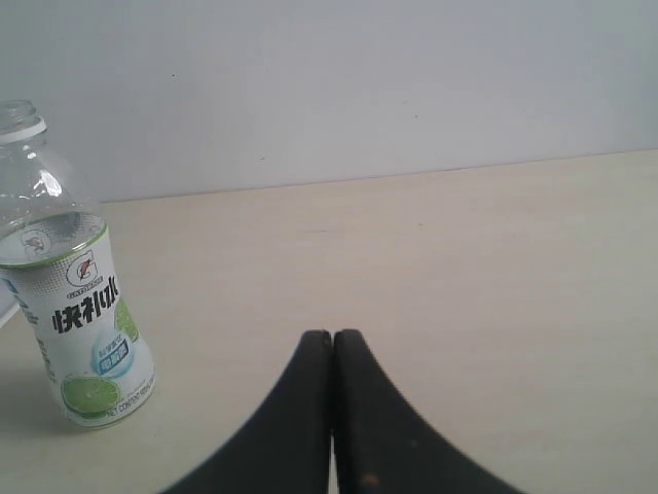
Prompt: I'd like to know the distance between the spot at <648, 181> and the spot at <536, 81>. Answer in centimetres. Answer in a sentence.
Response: In the real scene, the spot at <648, 181> and the spot at <536, 81> are separated by 18.6 cm, point to point.

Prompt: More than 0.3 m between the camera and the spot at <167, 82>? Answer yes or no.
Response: Yes

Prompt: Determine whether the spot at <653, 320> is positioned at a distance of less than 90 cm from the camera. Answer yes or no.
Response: Yes

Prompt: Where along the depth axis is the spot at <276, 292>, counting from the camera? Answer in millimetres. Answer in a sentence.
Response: Along the camera's viewing axis, the spot at <276, 292> is 498 mm out.

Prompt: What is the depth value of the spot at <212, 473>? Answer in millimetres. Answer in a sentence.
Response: The estimated depth of the spot at <212, 473> from the camera is 65 mm.

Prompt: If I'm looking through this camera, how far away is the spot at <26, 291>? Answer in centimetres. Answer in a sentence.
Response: The spot at <26, 291> appears at a camera distance of 30.8 cm.

